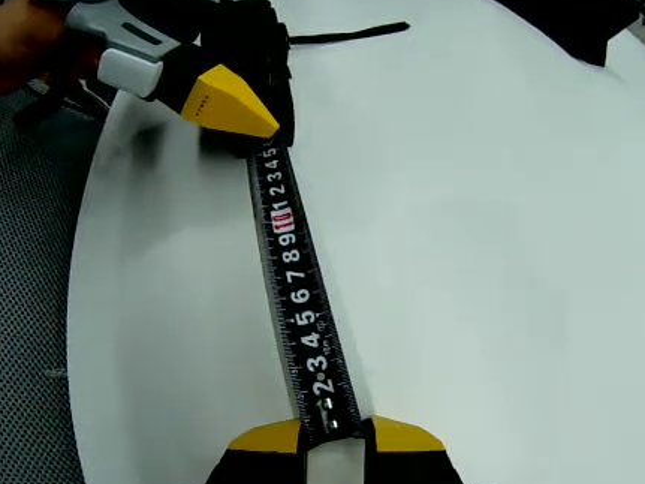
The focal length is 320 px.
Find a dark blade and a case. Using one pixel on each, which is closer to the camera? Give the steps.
Dark blade: pixel (301, 306), depth ≈ 12.6 cm
Case: pixel (247, 50), depth ≈ 15.1 cm
Compare the depths: 12.6 < 15.1
Answer: dark blade
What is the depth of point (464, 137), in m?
0.187
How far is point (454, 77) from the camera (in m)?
0.214
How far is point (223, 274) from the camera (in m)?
0.157
